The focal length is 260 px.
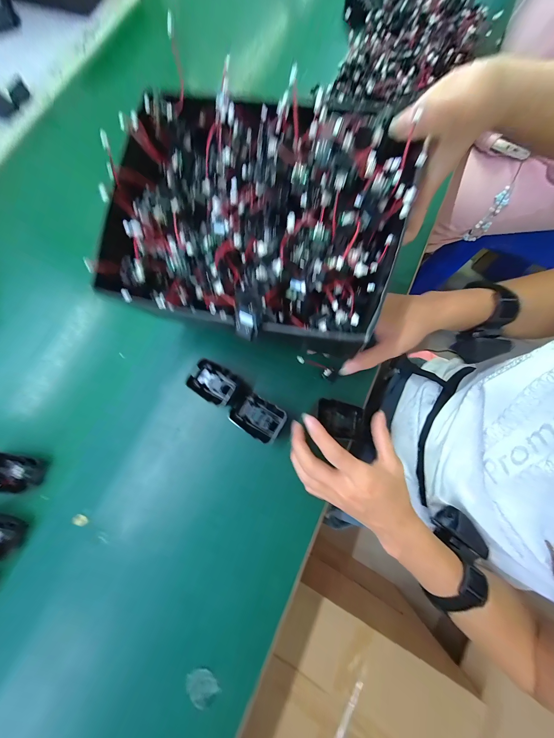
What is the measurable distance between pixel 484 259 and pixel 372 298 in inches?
53.92

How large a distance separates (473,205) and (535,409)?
1.614 feet

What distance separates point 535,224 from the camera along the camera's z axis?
539 mm

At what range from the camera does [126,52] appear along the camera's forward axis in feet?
1.749

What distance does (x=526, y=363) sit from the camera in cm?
26.6

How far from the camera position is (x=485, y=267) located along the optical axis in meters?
1.202

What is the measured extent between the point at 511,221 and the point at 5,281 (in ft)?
3.383

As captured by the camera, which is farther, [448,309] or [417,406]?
[417,406]

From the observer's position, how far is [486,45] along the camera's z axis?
1.285 ft

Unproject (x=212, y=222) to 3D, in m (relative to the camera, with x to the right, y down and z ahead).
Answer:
(-0.059, -0.134, 0.234)

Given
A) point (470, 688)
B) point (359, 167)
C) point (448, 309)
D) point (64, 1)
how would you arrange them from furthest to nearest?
point (470, 688)
point (64, 1)
point (448, 309)
point (359, 167)

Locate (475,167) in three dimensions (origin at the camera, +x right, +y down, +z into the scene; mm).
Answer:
(355, -361, 458)

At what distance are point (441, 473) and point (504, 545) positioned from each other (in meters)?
0.088

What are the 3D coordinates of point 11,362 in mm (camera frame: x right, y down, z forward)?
(-408, -10, 392)

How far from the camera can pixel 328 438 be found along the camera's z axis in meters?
0.260

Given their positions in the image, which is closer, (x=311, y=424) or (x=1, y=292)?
(x=311, y=424)

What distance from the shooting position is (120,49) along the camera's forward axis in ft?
1.730

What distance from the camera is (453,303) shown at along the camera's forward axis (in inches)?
11.48

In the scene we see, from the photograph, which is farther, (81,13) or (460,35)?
(81,13)

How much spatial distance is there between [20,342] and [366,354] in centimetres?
51.8

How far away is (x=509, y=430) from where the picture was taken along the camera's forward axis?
25.8 centimetres

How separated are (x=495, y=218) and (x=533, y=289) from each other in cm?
32.5

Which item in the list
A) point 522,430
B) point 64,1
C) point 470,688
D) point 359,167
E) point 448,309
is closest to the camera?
point 359,167
